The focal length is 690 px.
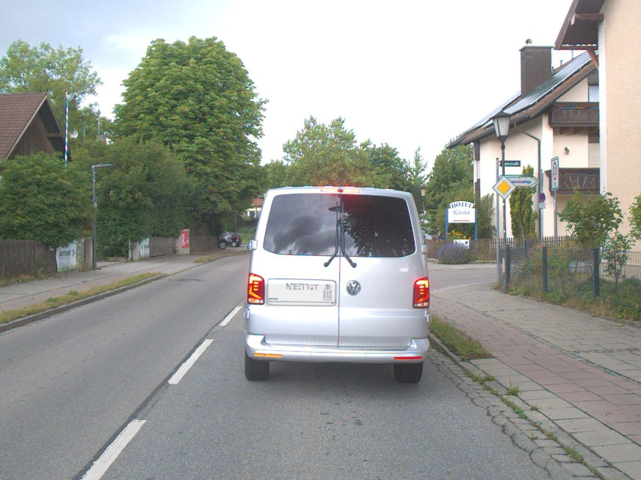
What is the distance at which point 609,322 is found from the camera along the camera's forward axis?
10888mm

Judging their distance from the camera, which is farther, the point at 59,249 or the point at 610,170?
the point at 59,249

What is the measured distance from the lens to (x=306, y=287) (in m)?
6.46

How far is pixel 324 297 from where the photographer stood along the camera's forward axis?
21.2 feet

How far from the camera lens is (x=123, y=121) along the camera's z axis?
45821mm

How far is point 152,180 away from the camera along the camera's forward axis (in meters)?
34.6

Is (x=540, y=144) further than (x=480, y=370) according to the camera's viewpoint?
Yes

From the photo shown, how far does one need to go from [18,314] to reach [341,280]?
7.47m

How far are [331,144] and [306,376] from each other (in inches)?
2809

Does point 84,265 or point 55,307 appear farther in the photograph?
point 84,265

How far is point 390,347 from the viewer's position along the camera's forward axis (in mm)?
6455

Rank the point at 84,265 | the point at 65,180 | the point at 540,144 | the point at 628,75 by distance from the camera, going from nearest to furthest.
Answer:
the point at 628,75, the point at 65,180, the point at 84,265, the point at 540,144

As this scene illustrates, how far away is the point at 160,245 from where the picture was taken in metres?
38.6

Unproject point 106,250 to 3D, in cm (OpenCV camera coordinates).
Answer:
(-1039, 47, 3318)

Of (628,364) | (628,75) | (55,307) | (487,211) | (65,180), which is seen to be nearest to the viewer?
(628,364)

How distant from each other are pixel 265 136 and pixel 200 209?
821 cm

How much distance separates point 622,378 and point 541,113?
30.0m

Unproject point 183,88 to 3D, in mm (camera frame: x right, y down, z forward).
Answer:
(-9061, -9534, 45002)

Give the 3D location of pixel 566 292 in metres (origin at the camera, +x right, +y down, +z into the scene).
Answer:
(4.81, 0.97, 13.57)

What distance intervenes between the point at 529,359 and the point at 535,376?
106cm

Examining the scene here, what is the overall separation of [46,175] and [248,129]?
2990 centimetres

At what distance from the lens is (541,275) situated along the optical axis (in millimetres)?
14955

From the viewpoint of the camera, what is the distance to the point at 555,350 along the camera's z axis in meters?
8.86
